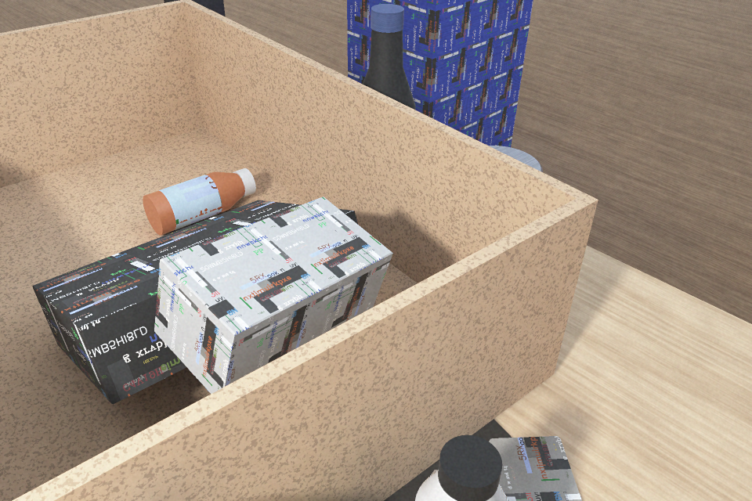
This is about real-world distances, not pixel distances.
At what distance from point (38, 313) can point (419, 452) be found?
37.1cm

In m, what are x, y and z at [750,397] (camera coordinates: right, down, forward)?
(0.303, 0.119, 0.530)

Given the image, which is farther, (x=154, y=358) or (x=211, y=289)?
(x=154, y=358)

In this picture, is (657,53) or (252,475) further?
(657,53)

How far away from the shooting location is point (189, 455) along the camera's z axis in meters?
0.295

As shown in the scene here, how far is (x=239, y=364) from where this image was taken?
36.7cm

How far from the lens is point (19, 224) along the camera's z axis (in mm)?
703

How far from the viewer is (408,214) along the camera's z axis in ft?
1.974

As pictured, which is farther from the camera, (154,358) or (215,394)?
(154,358)

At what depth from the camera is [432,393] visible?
1.376ft

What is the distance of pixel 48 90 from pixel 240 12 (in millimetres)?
2952

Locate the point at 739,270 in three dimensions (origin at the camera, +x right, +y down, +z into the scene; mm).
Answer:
(957, 53, 1726)

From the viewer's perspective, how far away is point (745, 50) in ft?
10.227

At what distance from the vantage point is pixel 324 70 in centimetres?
62.6

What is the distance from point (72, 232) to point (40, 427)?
10.33 inches

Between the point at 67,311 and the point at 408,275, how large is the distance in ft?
1.017

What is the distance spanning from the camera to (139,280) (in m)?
0.475
